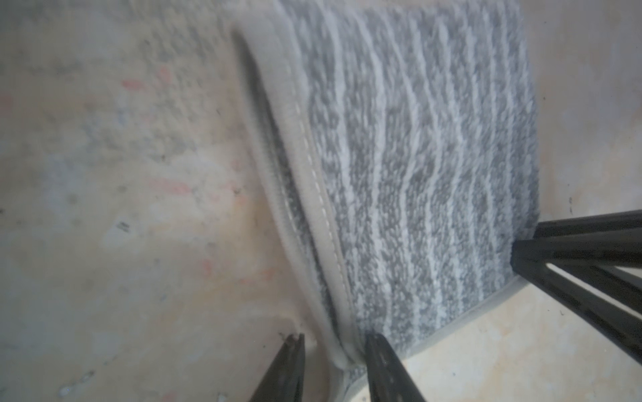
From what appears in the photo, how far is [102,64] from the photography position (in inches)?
2.88

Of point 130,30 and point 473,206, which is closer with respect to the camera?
point 130,30

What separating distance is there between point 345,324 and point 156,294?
68mm

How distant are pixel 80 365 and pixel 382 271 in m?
0.10

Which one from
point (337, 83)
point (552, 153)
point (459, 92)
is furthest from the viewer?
point (552, 153)

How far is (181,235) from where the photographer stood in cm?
8.0

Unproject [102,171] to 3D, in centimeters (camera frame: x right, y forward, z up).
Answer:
(-7.3, 7.4, 1.1)

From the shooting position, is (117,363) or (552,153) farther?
(552,153)

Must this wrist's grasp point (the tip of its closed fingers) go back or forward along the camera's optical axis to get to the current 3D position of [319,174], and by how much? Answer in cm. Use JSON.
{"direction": "back", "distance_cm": 2.5}

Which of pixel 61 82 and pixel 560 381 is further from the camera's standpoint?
pixel 560 381

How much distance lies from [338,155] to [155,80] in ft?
0.23

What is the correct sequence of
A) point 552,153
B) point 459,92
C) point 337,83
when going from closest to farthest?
point 337,83
point 459,92
point 552,153

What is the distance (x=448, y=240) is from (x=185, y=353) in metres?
0.11

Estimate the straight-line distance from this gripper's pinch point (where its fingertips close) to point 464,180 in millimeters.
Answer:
86

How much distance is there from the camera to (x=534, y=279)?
0.366 feet

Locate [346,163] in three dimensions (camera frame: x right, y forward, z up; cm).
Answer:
(0.7, 7.4, 1.3)

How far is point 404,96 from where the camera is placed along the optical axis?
0.08m

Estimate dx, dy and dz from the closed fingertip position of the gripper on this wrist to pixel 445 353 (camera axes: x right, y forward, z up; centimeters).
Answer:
(6.4, 2.3, -2.3)

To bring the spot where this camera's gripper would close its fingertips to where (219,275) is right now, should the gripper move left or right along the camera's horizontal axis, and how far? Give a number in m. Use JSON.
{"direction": "left", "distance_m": 0.039}

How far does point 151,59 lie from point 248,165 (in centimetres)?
4.5

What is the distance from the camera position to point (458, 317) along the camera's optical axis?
11.3 centimetres

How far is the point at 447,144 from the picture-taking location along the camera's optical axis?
0.287ft

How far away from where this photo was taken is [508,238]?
0.12 metres

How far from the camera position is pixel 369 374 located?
3.29 inches

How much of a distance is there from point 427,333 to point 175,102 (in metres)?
0.14

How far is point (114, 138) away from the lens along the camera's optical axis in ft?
0.24

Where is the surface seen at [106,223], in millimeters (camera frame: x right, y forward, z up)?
(-72, 74, -5)
